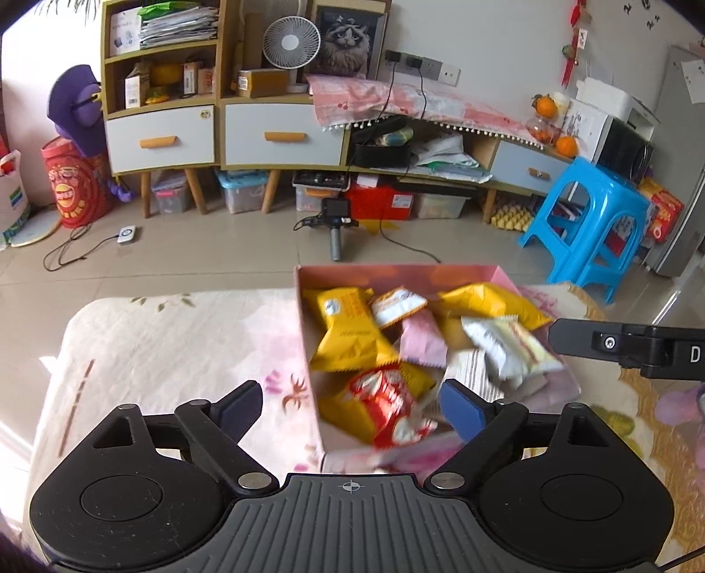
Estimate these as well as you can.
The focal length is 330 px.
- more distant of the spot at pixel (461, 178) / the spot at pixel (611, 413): spot at pixel (461, 178)
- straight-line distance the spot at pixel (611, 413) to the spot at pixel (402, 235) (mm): 892
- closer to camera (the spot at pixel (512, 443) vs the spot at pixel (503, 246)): spot at pixel (512, 443)
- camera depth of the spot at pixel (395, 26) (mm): 863
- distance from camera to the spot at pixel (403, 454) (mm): 218
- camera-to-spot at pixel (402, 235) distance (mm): 1090
